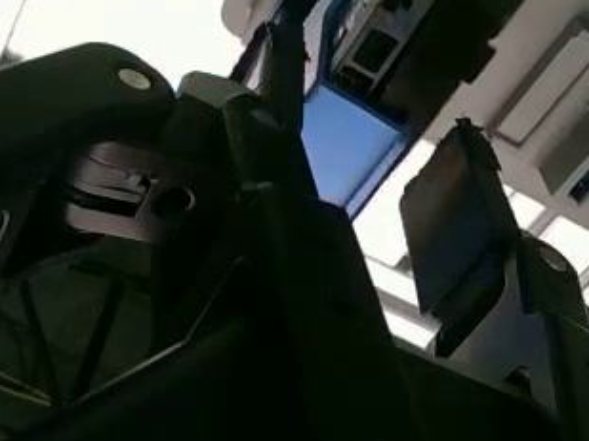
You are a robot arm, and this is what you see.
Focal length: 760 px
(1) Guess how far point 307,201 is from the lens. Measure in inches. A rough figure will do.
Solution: approx. 4 inches
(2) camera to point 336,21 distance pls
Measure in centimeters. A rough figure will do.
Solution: approx. 16 centimeters
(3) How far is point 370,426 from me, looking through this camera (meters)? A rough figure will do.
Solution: approx. 0.07 meters
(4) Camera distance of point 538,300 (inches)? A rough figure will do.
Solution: approx. 4 inches
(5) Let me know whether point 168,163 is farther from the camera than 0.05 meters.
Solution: yes
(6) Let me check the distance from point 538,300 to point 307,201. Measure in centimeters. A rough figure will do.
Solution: approx. 4 centimeters
